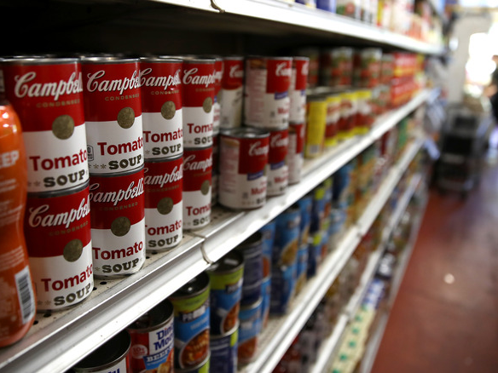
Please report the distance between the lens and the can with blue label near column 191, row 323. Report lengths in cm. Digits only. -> 68.6
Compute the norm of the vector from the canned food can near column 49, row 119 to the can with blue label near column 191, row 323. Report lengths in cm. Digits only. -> 32.7
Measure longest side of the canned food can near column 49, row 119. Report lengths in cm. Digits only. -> 10.6
